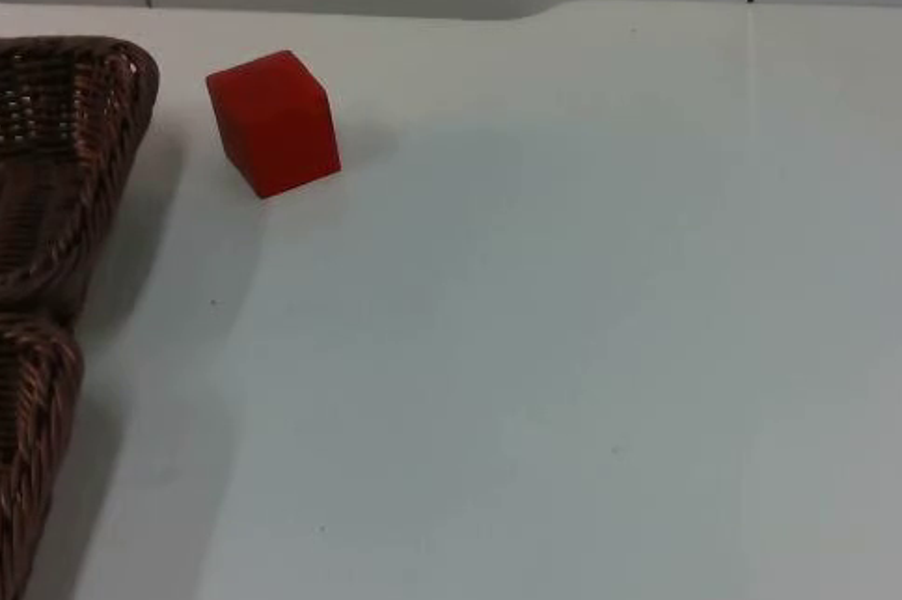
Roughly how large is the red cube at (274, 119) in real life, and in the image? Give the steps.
Actual size ≈ 6.8 cm
Edge pixels: (254, 61), (298, 188)
Size in pixels = √((298 - 254)² + (188 - 61)²) = 134 px
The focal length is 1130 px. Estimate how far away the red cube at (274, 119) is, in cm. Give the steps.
Distance = focal length × actual size / size in pixels = 1130 × 6.8 / 134 = 57.3 cm
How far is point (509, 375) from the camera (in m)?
0.523
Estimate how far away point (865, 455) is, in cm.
48.8
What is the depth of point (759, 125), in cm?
64.6
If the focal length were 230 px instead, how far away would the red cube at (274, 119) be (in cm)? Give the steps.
Distance = focal length × actual size / size in pixels = 230 × 6.8 / 134 = 11.7 cm
